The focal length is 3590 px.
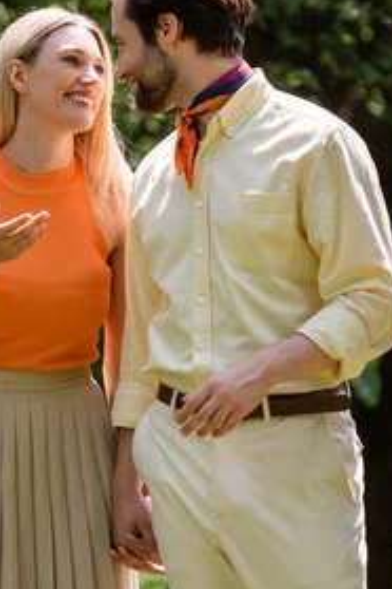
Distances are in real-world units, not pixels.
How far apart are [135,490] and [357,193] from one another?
985 mm

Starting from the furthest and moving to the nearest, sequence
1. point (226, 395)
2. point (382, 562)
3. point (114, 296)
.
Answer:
point (382, 562), point (114, 296), point (226, 395)

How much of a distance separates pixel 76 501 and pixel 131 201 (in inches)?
22.8

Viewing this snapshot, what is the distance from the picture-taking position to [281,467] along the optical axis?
241 inches

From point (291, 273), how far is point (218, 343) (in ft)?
0.58

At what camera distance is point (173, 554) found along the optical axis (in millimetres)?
6295

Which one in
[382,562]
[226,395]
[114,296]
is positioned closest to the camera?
[226,395]

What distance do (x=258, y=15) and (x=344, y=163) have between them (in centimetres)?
491

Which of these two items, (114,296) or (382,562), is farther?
(382,562)

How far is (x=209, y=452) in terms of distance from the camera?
6189 mm

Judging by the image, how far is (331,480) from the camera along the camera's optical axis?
6164 millimetres

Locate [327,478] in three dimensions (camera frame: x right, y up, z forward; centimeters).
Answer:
(23, -31, 616)

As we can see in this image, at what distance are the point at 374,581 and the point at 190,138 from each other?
7059mm

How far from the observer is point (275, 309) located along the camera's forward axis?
617 centimetres

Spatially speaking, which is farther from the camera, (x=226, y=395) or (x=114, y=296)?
(x=114, y=296)

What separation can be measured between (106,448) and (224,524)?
0.84 m

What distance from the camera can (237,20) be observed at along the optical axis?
6.43 m

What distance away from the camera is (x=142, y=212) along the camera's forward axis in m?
6.57

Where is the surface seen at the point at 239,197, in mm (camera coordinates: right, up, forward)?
(74, 166, 6161)

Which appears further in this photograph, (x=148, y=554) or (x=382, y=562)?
(x=382, y=562)

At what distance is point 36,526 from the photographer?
6821 mm

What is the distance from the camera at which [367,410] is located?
45.5 ft

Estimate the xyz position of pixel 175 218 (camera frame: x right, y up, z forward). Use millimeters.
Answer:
(-36, 135, 6381)
